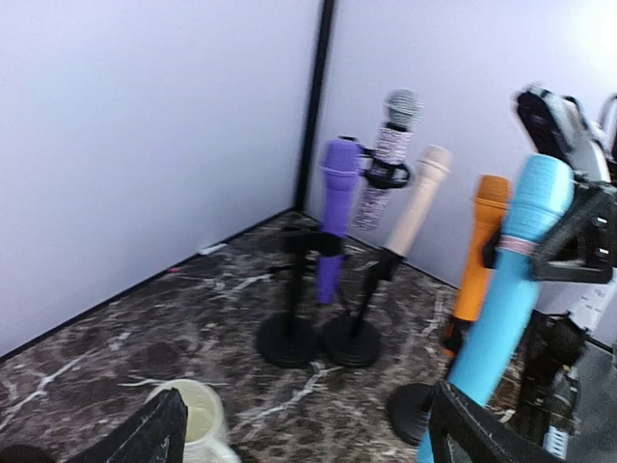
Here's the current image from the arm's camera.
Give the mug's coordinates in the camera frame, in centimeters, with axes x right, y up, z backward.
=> (-10.5, -23.8, -30.8)
